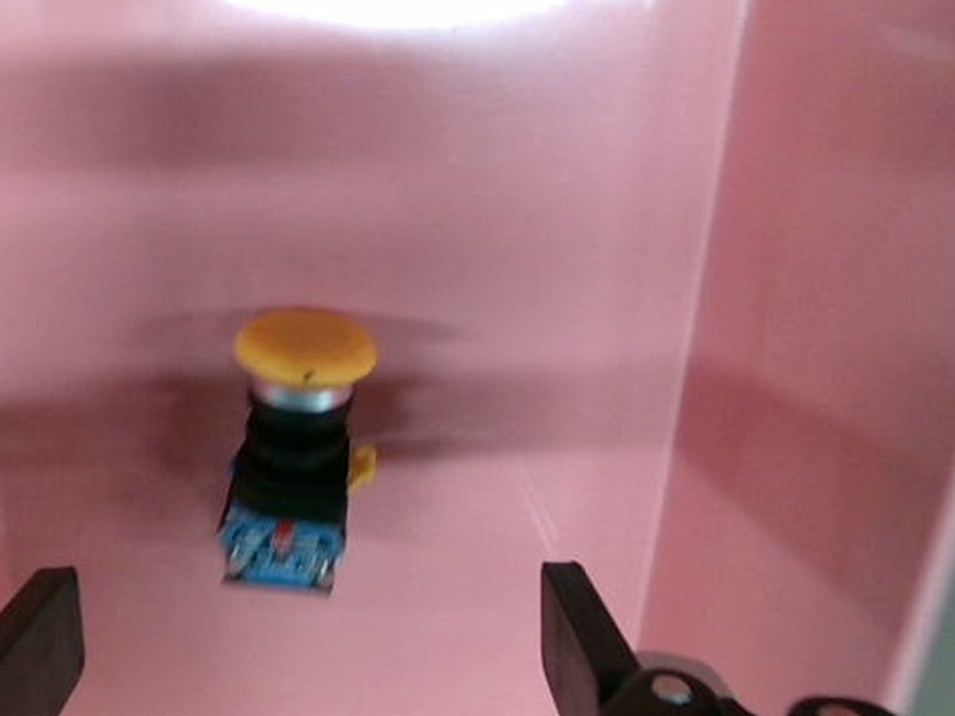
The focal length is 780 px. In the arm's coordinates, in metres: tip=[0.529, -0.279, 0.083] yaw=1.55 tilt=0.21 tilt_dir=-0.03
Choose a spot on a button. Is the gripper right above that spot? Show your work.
Button: at (297, 446)
Spot straight below the gripper: (322, 458)
Gap right in the picture ≈ -0.006 m
Gap up in the picture ≈ 0.004 m
Picture right, in the arm's axes = (cos(yaw), sin(yaw)) = (cos(1.55), sin(1.55)) = (0.021, 1.000)
Picture up, in the arm's axes = (-sin(yaw), cos(yaw)) = (-1.000, 0.021)
Move = gap right × picture right + gap up × picture up = -0.006 × (0.021, 1.000) + 0.004 × (-1.000, 0.021) = (-0.004, -0.006) m
Target = tip + move = (0.529, -0.279) + (-0.004, -0.006) = (0.525, -0.285) m
Length of the move = √((-0.004)² + (-0.006)²) = 0.007 m
Lined up (within 0.02 m)? 0.007 < 0.02, so yes
